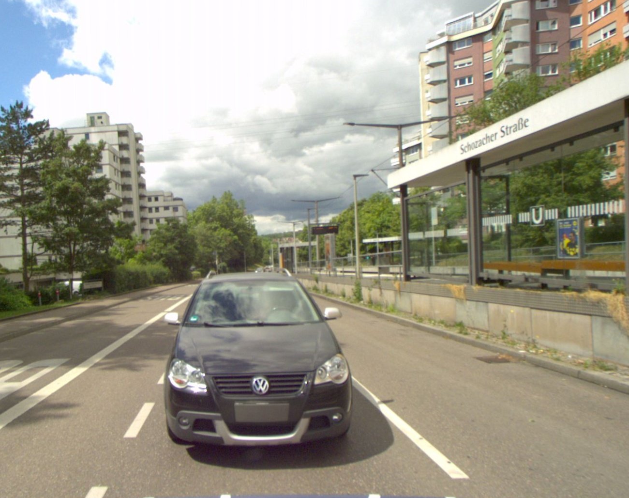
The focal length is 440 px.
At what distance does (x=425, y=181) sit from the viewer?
11780mm

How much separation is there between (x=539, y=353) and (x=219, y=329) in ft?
17.3

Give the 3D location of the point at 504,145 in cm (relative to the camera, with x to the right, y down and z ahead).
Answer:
(303, -171, 837)

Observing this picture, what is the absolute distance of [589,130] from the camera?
23.8ft

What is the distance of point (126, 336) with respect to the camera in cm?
1050

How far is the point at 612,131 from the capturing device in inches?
293

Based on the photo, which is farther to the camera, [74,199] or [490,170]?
[74,199]

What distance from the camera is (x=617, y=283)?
6.60 m

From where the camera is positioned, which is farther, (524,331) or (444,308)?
(444,308)

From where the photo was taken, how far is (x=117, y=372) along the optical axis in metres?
6.82

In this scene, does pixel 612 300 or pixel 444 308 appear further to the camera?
pixel 444 308

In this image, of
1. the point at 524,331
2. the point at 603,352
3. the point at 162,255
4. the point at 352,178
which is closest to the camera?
the point at 603,352

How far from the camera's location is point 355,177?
1790 centimetres

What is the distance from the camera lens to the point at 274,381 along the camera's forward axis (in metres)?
3.39

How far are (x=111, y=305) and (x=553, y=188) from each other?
32.4 meters

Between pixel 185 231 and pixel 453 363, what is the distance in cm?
4509

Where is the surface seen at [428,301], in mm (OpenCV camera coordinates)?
(2613, 1319, 11617)

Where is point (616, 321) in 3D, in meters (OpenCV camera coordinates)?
(3.61, 0.94, 6.34)

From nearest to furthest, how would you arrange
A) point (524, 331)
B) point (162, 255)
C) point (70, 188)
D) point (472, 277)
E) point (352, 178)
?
point (524, 331)
point (472, 277)
point (352, 178)
point (70, 188)
point (162, 255)

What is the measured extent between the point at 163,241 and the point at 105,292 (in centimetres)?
2306

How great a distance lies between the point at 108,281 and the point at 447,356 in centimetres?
2332

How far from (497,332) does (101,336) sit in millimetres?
9091

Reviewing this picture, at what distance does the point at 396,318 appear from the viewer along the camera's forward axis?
1285 centimetres
